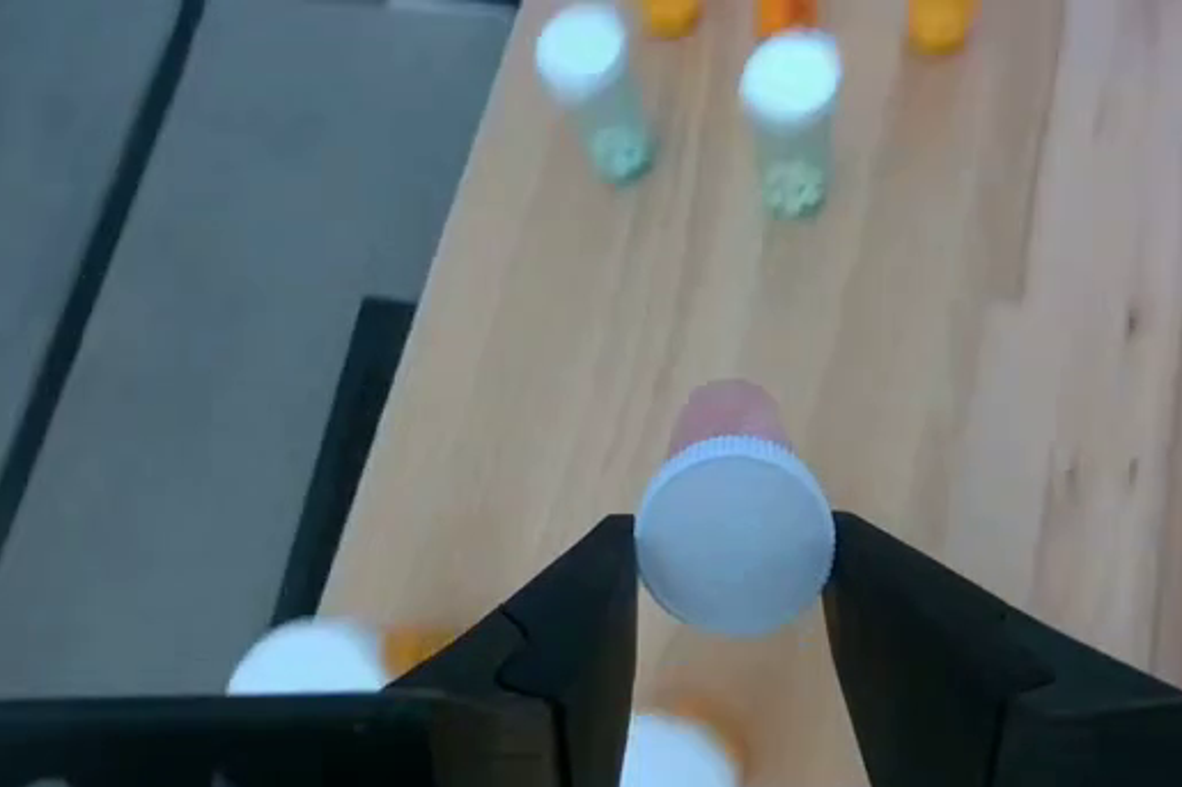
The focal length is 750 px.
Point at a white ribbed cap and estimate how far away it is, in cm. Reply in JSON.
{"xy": [735, 524], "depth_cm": 9.5}
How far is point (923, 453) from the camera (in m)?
0.233
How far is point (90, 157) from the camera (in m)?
1.632
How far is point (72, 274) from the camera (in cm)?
156.7
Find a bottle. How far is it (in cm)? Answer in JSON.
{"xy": [792, 69], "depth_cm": 20.2}
